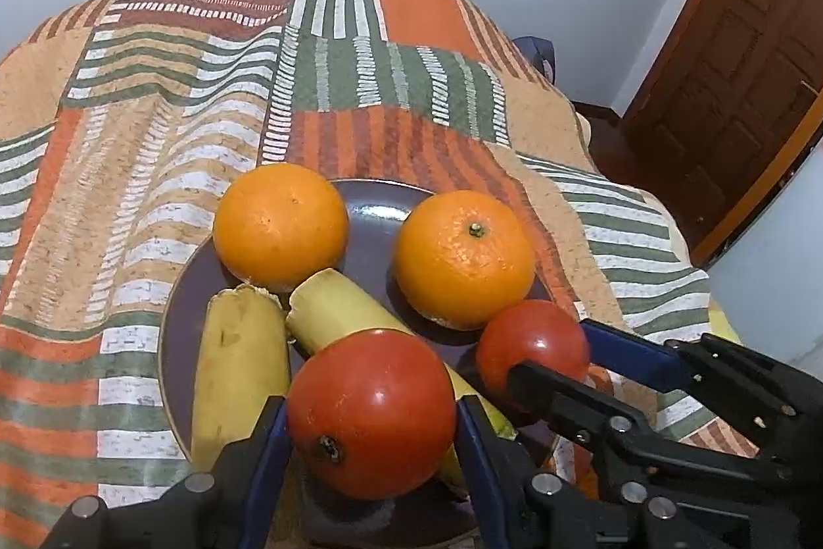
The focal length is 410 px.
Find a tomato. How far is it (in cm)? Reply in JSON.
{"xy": [372, 414], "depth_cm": 9.6}
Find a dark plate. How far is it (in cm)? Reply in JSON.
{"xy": [375, 201], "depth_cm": 22.7}
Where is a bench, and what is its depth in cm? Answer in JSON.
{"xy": [47, 272], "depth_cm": 17.3}
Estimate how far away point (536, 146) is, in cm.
36.3
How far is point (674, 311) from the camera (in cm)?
22.5
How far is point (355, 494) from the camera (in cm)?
10.6
